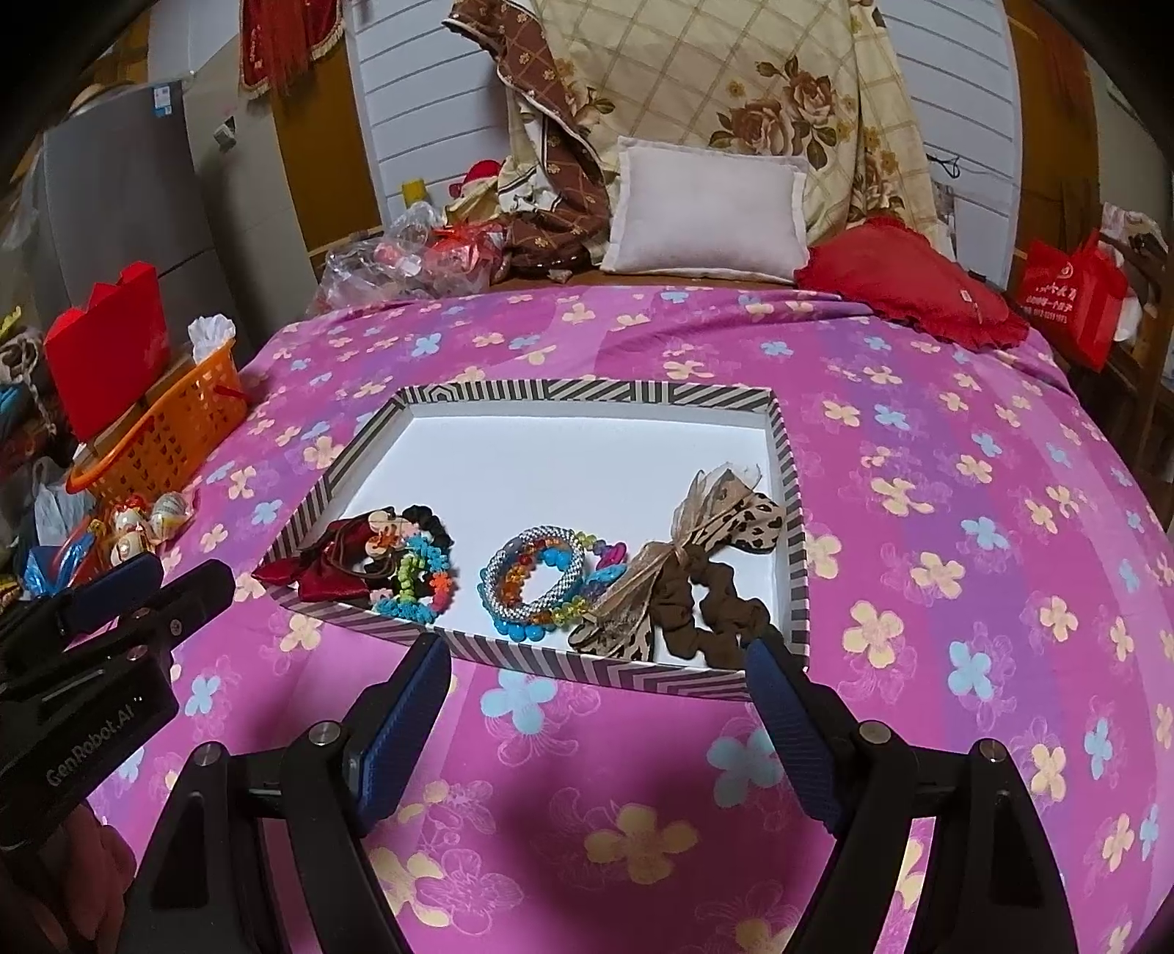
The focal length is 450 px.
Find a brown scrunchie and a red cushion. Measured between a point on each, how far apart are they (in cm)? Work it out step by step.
Brown scrunchie: at (735, 621), depth ≈ 20.5 cm
Red cushion: at (878, 263), depth ≈ 53.7 cm
Difference in the image plane ≈ 61.5 cm
Depth difference = 53.7 - 20.5 = 33.2 cm
Straight-line distance = √(difference in the image plane² + depth difference²) = √(61.5² + 33.2²) = 69.9 cm
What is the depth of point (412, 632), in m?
0.21
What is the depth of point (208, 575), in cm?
11.5
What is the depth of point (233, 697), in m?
0.21
